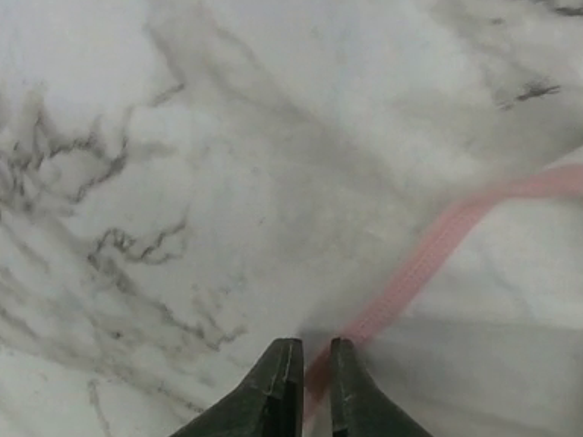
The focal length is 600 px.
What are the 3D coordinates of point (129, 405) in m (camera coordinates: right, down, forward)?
(-0.049, 0.057, 0.182)

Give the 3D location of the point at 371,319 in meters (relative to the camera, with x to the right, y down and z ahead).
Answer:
(0.020, 0.025, 0.143)

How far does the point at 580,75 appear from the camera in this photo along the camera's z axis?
4.61 inches

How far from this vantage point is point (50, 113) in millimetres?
172

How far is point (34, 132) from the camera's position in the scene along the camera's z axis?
17.5 centimetres

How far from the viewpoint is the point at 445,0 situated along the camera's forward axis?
125 millimetres

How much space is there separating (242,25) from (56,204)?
0.077 meters

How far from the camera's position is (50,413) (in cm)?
19.6

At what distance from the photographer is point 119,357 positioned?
0.179 metres

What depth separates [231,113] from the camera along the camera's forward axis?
0.492ft

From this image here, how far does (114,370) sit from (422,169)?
11.2cm

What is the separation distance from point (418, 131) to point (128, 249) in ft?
0.287

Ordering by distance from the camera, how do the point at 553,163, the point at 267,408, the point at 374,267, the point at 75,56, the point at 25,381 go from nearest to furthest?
the point at 267,408
the point at 553,163
the point at 374,267
the point at 75,56
the point at 25,381

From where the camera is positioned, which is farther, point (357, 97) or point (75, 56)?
point (75, 56)

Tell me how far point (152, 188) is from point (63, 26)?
48 mm

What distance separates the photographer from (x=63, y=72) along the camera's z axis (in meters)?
0.168

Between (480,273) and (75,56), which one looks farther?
(75,56)

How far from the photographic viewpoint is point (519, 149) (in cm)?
12.4

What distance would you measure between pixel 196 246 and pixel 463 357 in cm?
7.5

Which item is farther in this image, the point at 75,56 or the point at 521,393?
the point at 75,56

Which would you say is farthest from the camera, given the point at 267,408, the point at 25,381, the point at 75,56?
the point at 25,381

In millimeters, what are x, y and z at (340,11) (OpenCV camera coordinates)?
(11, -45, 135)

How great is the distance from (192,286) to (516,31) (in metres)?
0.102
